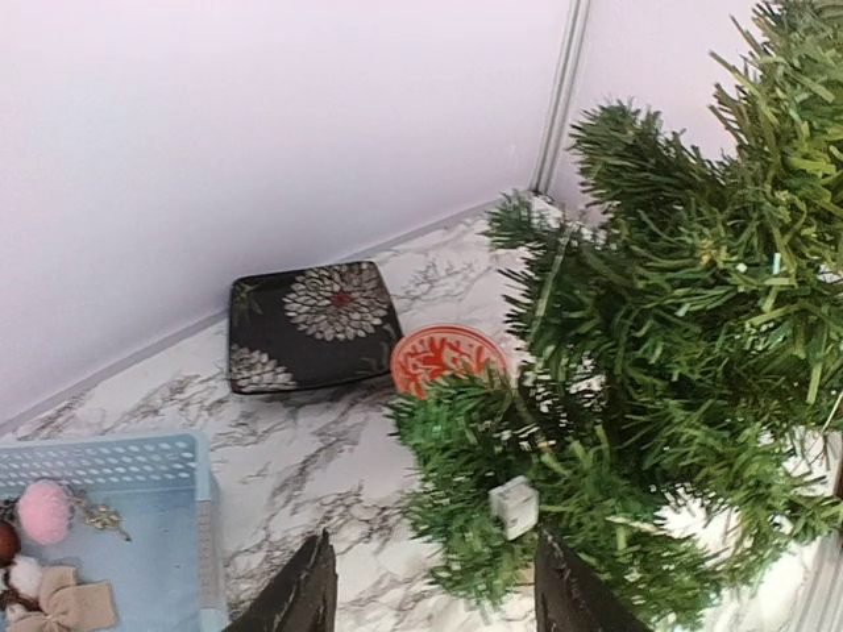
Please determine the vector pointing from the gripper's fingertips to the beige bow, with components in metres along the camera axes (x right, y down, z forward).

-0.289, 0.182, 0.154

